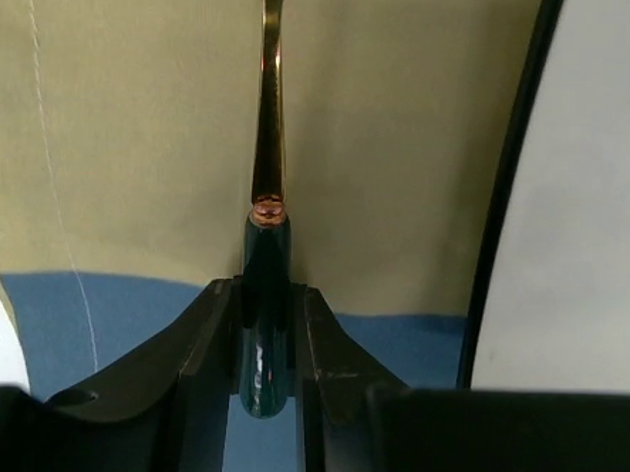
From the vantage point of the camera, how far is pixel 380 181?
140mm

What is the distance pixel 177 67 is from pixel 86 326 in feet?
0.301

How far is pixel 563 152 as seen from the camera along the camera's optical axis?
0.402 ft

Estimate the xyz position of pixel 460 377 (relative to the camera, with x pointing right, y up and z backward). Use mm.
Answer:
(39, -39, -155)

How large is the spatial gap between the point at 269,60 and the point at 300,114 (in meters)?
0.022

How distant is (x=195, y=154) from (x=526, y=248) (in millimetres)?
83

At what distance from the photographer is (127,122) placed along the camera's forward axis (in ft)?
0.444

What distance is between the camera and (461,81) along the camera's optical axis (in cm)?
12.5

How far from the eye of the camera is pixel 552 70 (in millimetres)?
114

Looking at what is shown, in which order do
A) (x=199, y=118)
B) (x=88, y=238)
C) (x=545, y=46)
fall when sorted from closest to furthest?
(x=545, y=46), (x=199, y=118), (x=88, y=238)

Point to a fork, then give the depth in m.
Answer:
[268, 100], 0.116 m

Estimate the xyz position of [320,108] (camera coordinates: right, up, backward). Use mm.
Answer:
(1, 30, -131)

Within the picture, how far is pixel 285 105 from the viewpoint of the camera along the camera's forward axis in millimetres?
131

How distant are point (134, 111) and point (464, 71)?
77 mm

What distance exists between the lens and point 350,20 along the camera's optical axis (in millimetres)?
120

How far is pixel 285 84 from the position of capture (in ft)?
0.420

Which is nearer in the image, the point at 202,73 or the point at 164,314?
the point at 202,73

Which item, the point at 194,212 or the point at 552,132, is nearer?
the point at 552,132
